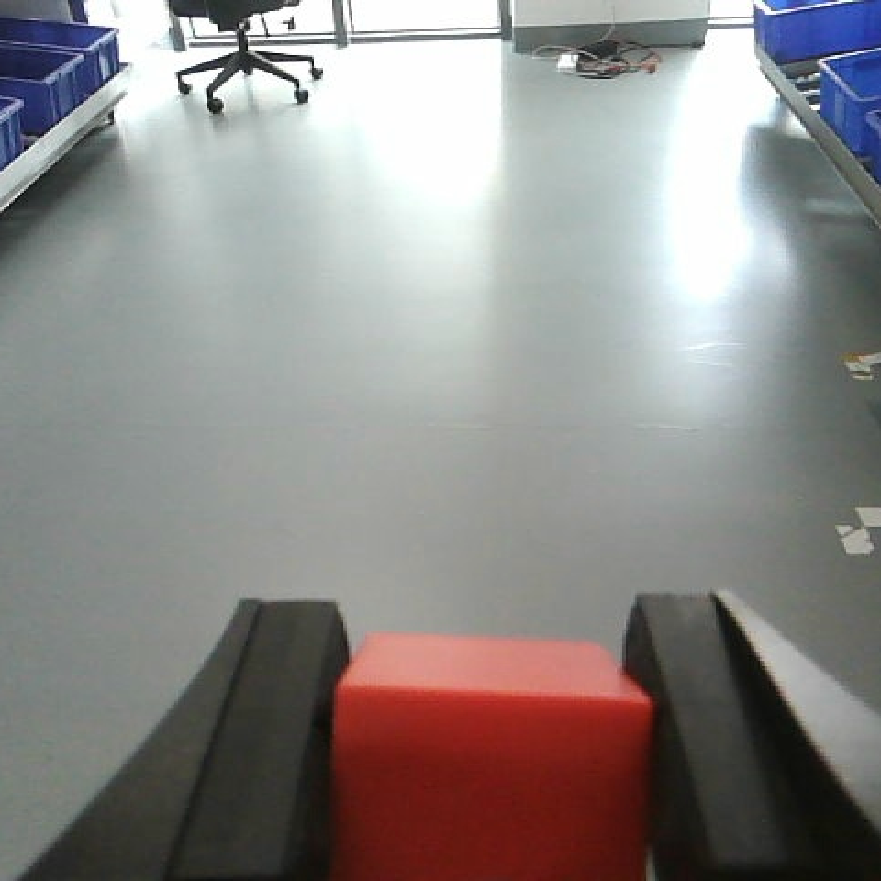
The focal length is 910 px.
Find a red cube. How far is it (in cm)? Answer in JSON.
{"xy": [492, 757], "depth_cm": 9.2}
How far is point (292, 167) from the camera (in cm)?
311.7
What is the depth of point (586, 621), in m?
1.404
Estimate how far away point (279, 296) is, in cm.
234.6
